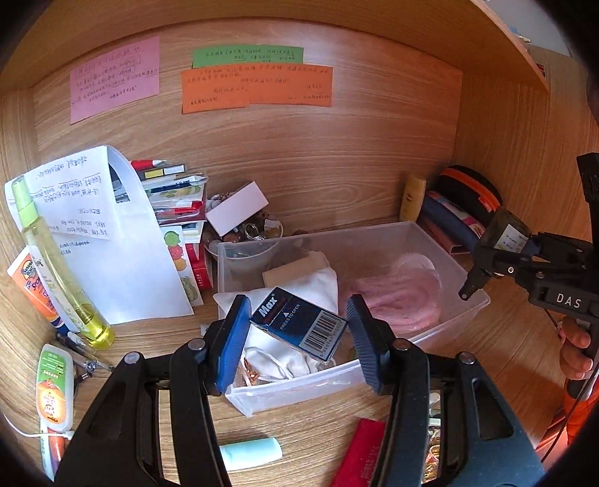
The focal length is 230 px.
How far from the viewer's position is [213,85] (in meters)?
0.227

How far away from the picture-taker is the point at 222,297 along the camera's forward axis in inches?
6.52

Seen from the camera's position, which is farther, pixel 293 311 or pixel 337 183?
pixel 337 183

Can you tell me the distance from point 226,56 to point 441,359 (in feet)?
1.127

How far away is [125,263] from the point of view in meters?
0.184

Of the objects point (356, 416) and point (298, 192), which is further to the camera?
point (298, 192)

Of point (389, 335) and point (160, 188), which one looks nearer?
point (389, 335)

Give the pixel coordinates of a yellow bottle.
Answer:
(60, 262)

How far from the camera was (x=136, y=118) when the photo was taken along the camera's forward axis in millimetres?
210

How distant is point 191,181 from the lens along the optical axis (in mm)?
219

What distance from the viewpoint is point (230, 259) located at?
25.3 cm

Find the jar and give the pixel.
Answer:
(505, 228)

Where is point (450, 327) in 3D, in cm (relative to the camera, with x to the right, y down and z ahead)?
(14.2, 8.0, 17.3)

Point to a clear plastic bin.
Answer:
(450, 315)

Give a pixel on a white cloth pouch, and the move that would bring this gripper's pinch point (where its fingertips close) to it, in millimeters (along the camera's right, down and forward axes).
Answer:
(299, 288), offset (0, 2, 53)

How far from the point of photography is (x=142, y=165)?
0.753ft

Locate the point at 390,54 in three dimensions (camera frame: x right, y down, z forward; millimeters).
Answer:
(147, -308, 259)

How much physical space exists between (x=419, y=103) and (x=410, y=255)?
295mm

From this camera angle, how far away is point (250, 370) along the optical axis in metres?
0.158

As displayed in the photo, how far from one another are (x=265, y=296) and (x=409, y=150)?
38.2cm

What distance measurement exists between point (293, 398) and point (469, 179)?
44.4 cm
